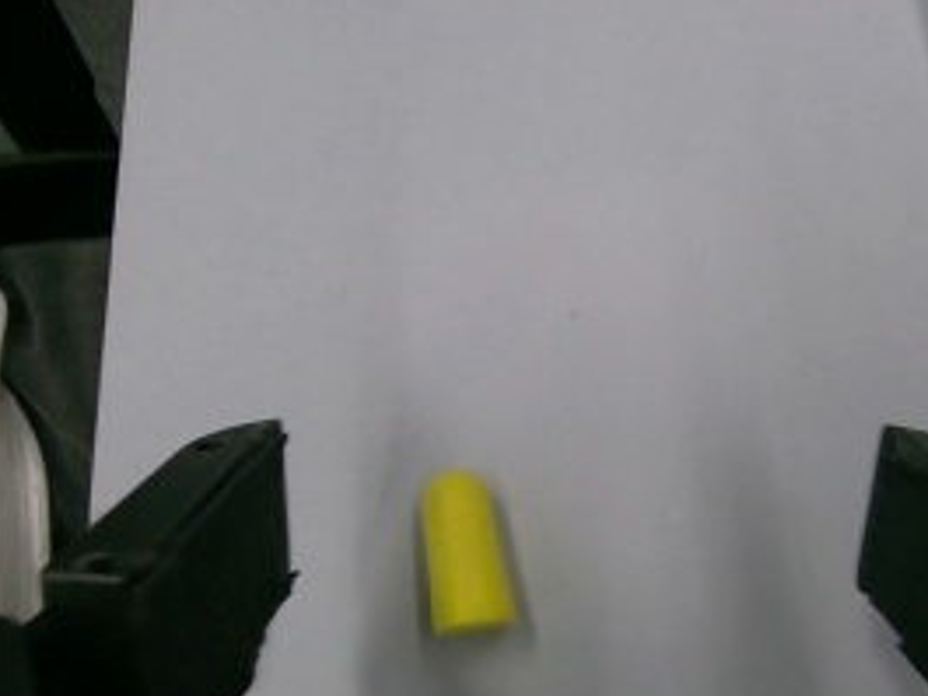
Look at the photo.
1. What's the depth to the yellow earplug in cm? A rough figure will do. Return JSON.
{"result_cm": 11}
